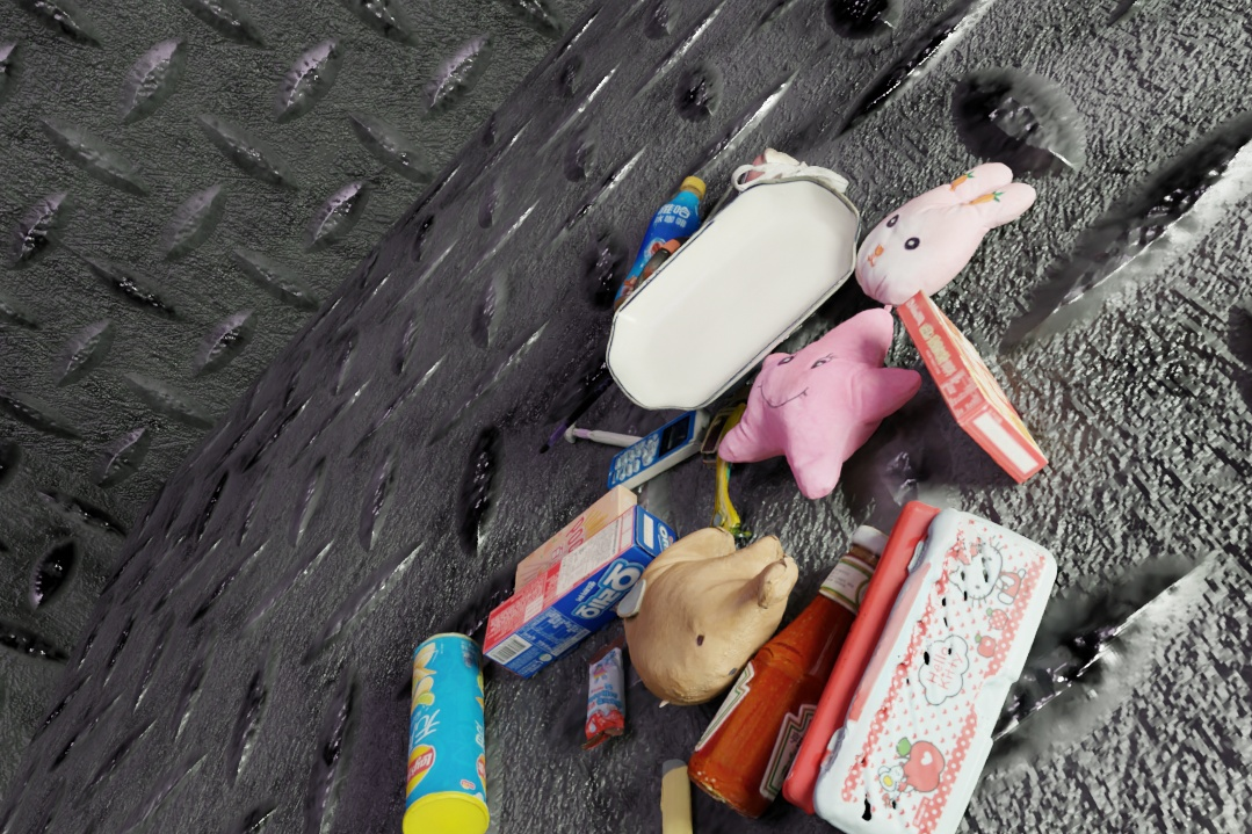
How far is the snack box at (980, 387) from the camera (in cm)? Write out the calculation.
Edges: (907, 299), (1028, 479)
Real size ≈ 15.1 cm
Apparent size = √((1028 - 907)² + (479 - 299)²) = 217 px
Focal length ≈ 1060 px
Distance from the camera = focal length × real size / apparent size = 1060 × 15.1 / 217 = 73.8 cm
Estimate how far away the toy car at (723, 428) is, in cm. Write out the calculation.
Edges: (750, 382), (704, 463)
Real size ≈ 8.5 cm
Apparent size = √((750 - 704)² + (463 - 382)²) = 93 px
Distance from the camera = focal length × real size / apparent size = 1060 × 8.5 / 93 = 96.9 cm
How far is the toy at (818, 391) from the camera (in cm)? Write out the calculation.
Edges: (884, 307), (748, 463)
Real size ≈ 16.8 cm
Apparent size = √((884 - 748)² + (463 - 307)²) = 207 px
Distance from the camera = focal length × real size / apparent size = 1060 × 16.8 / 207 = 86.0 cm
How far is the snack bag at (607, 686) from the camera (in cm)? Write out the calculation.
Edges: (623, 636), (584, 748)
Real size ≈ 9.9 cm
Apparent size = √((623 - 584)² + (748 - 636)²) = 119 px
Distance from the camera = focal length × real size / apparent size = 1060 × 9.9 / 119 = 88.2 cm
